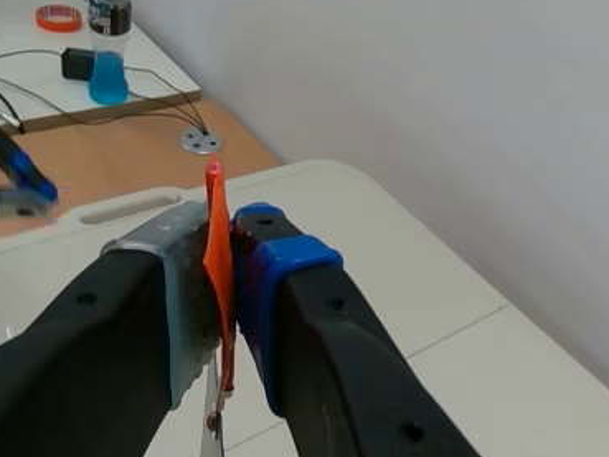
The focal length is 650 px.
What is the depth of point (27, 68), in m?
1.164
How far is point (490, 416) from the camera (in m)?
0.525
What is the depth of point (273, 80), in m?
1.063
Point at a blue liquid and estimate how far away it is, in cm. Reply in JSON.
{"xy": [108, 86], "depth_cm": 112.7}
